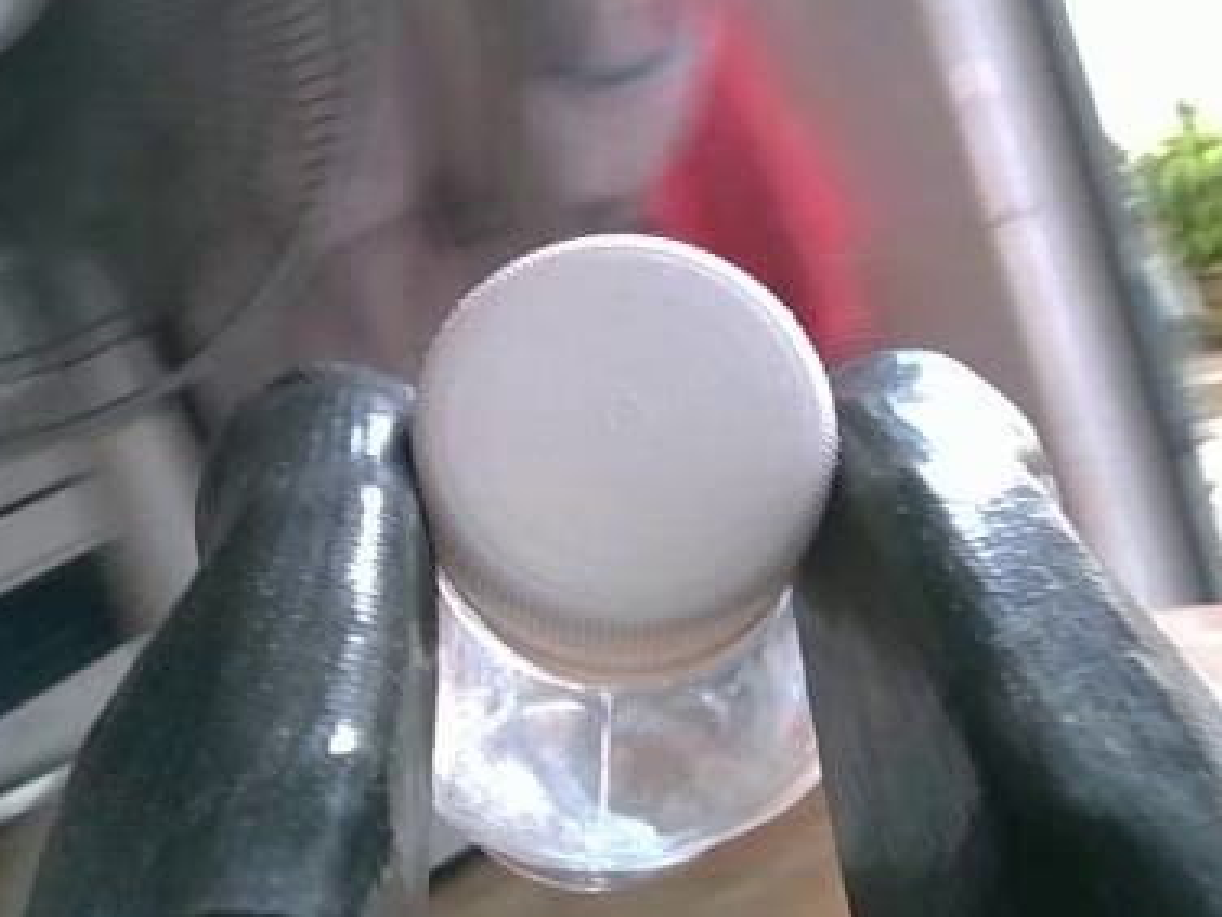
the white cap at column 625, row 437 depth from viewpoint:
8.9cm
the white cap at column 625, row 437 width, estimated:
2.8cm
